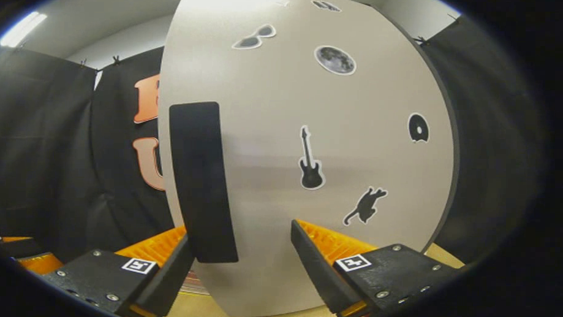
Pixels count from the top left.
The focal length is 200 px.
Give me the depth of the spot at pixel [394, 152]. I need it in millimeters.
About 186 millimeters.
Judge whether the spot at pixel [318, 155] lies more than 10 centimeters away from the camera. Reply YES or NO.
YES.
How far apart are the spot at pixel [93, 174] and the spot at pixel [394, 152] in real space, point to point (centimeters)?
About 107.3 centimeters.
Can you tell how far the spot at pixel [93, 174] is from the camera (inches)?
About 23.0 inches.
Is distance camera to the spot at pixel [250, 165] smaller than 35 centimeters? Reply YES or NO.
YES.
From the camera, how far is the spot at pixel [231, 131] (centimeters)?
About 15.2 centimeters.
